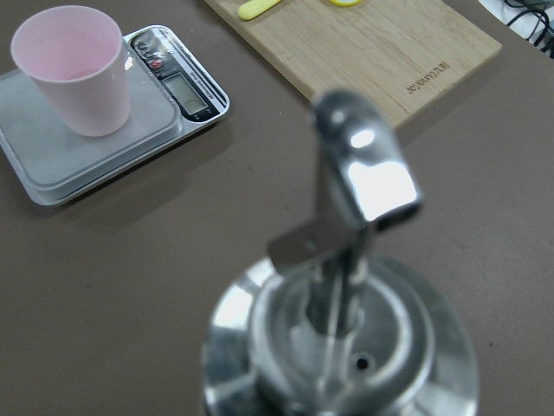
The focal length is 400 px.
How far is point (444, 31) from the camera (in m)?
0.486
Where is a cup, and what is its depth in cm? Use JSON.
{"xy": [67, 47], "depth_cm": 32.9}
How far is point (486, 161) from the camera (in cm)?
42.7
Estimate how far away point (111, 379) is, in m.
0.309
